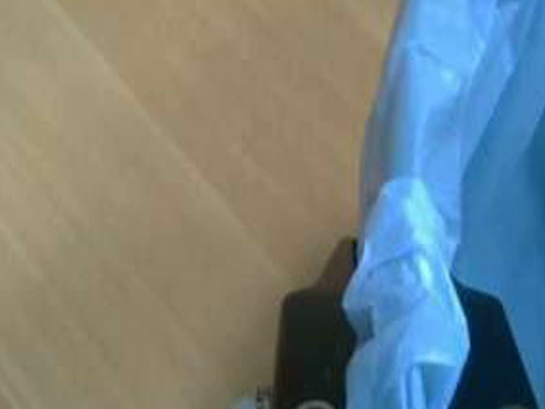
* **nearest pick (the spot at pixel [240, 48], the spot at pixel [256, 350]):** spot at pixel [256, 350]
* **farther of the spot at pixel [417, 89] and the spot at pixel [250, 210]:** spot at pixel [250, 210]
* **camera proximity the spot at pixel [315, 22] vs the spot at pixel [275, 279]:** spot at pixel [275, 279]
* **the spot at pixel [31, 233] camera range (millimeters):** 375
